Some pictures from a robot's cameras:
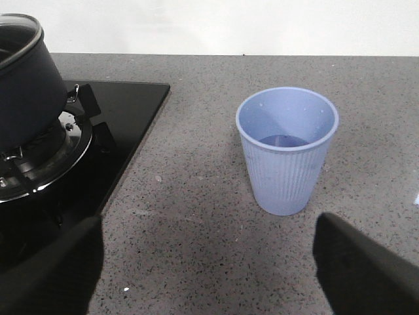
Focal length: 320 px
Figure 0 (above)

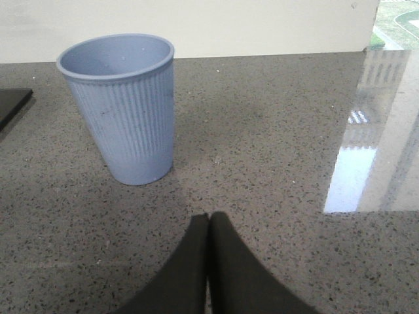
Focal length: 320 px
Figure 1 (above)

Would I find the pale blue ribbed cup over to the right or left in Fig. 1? left
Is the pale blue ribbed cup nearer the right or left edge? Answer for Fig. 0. right
